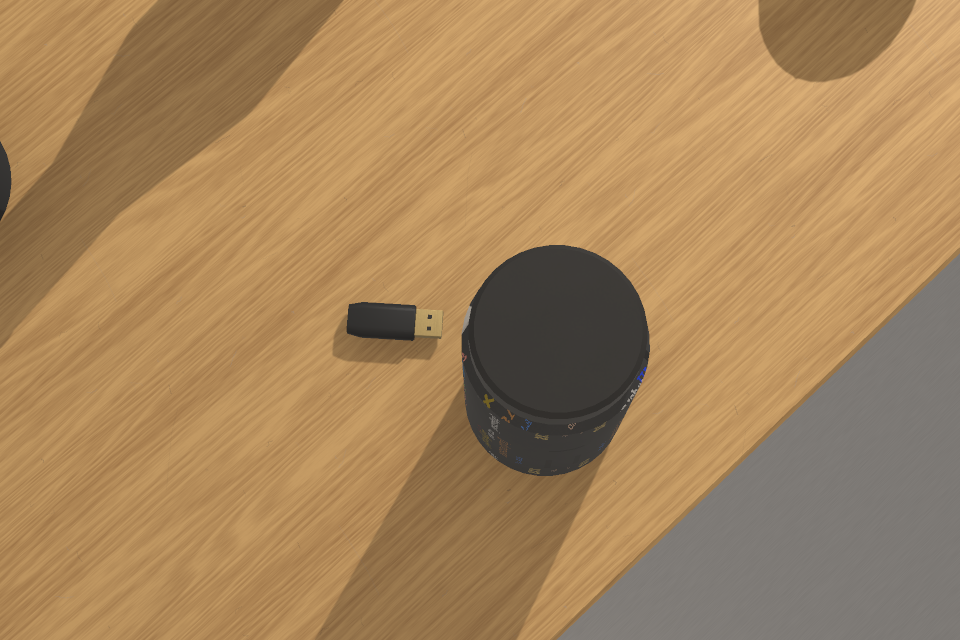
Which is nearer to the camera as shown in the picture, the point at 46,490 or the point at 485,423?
the point at 485,423

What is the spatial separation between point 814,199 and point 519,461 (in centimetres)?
18.7

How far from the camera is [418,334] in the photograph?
0.646 metres

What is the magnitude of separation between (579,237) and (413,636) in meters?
0.191

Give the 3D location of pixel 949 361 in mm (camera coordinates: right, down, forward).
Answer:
(452, 40, 1416)

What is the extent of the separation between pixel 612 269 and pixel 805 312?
0.163 metres

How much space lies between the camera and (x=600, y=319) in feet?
1.709

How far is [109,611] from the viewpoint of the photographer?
2.049ft

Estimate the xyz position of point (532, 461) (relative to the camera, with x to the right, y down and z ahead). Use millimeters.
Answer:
(21, 57, 596)

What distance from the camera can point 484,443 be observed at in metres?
0.622

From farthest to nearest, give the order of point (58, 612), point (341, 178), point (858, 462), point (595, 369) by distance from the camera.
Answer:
1. point (858, 462)
2. point (341, 178)
3. point (58, 612)
4. point (595, 369)

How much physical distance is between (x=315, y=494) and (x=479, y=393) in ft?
0.438

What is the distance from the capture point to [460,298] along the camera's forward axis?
0.657 meters

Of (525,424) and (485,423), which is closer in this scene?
(525,424)

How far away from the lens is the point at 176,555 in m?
0.630

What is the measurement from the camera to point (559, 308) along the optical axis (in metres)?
0.522

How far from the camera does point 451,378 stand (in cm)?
64.9
